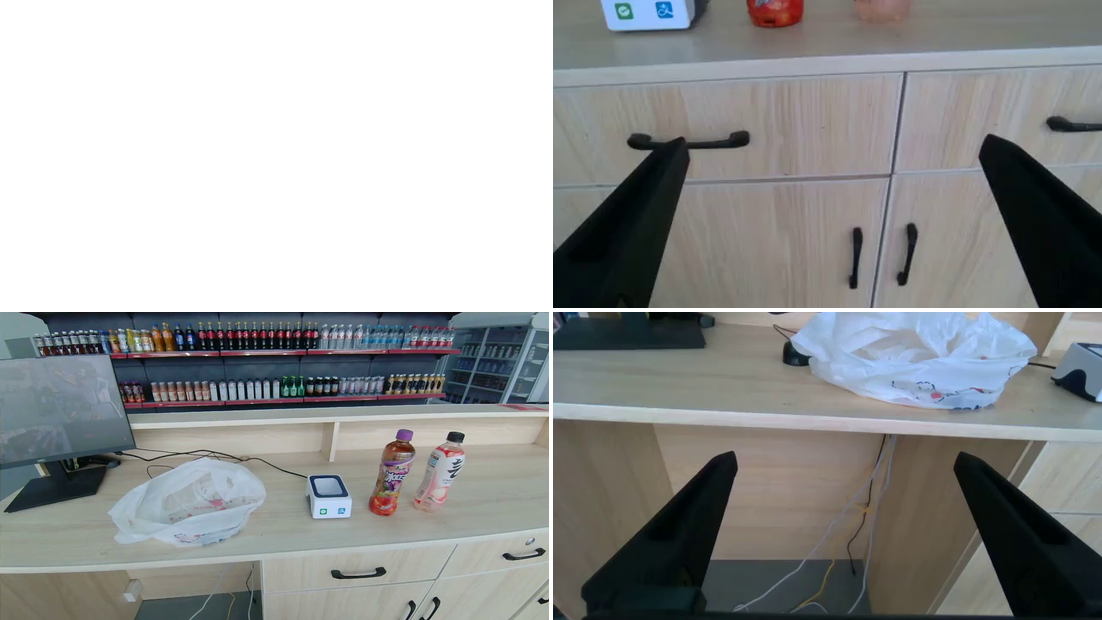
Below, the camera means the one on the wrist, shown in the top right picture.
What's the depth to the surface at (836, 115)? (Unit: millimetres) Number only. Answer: 404
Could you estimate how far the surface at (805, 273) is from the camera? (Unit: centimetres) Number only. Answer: 60.5
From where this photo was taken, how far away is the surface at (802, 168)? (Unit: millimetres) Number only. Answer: 452
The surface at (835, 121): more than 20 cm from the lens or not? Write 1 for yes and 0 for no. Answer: 1
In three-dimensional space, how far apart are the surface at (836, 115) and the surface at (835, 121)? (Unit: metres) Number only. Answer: 0.010
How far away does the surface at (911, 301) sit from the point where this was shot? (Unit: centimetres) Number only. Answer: 69.4
